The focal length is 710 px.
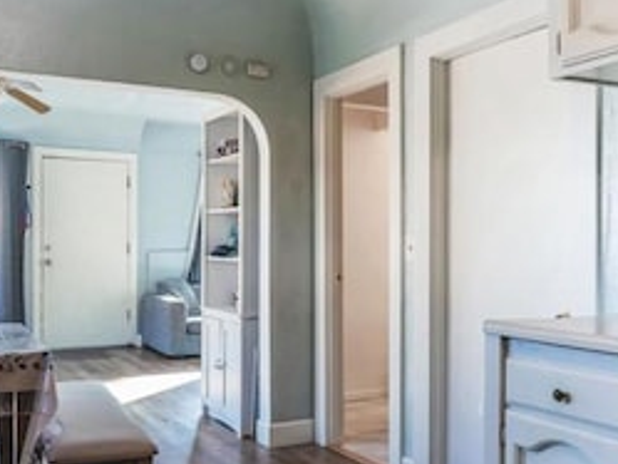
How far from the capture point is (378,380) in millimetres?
4884

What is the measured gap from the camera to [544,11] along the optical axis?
2648mm

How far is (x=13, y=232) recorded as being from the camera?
6.84 m

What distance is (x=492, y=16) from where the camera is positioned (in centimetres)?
285

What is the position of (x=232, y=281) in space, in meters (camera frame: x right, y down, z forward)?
(-0.50, 0.32, 4.50)

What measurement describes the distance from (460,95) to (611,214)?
3.37 feet

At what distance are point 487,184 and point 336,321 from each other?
1.24 metres

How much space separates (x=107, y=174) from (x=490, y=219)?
5.27m

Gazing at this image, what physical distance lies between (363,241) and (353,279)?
26cm

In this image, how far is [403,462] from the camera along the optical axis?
3244 mm

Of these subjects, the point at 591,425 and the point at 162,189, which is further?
the point at 162,189

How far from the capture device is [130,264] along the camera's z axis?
24.6 feet

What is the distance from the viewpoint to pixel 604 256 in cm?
239

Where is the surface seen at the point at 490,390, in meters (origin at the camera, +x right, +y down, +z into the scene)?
(0.51, 0.45, 2.00)

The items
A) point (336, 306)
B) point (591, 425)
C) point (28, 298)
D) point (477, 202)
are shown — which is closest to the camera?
point (591, 425)

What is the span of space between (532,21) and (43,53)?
6.93 feet

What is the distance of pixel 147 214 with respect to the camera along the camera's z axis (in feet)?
25.5

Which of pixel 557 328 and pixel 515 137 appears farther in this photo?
pixel 515 137

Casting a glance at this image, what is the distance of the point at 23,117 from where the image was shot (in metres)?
6.70

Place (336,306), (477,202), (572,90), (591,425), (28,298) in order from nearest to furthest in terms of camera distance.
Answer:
(591,425), (572,90), (477,202), (336,306), (28,298)

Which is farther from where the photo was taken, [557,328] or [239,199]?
[239,199]

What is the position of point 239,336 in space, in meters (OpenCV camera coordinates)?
(-0.40, 0.60, 4.04)

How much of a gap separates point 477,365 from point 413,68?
137cm
